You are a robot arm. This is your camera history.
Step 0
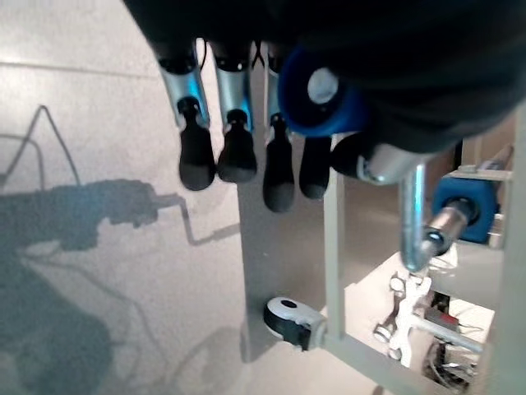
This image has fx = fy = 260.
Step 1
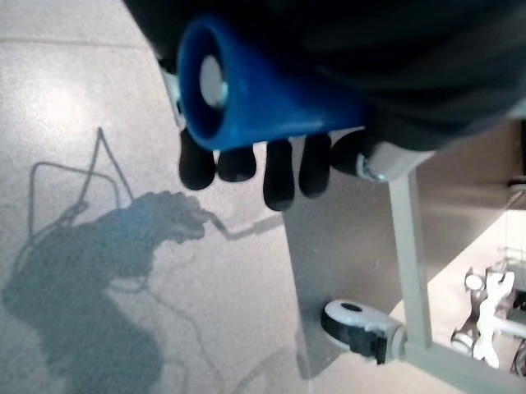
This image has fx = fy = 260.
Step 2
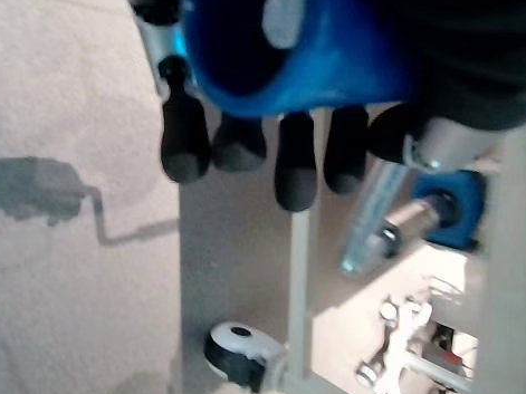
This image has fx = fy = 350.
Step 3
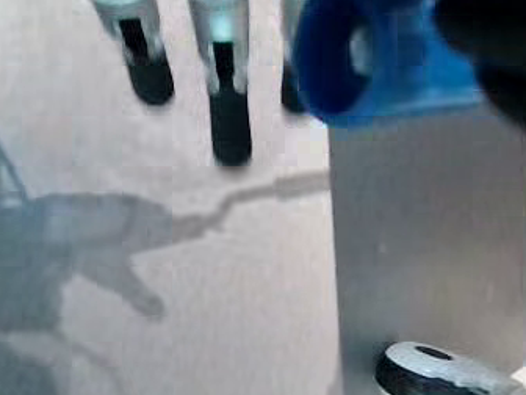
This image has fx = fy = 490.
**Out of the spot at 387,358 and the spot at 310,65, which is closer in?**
The spot at 310,65

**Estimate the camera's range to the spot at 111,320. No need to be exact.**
Roughly 41 centimetres

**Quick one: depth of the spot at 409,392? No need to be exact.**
Roughly 48 centimetres

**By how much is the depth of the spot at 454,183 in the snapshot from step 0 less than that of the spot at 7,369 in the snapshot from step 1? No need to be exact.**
5 centimetres

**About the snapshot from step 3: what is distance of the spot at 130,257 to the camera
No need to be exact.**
Roughly 41 centimetres

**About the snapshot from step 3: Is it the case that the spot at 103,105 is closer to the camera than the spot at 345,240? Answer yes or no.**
Yes

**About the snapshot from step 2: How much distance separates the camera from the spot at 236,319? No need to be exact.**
Roughly 70 centimetres

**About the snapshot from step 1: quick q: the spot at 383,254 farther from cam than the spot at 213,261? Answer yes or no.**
Yes

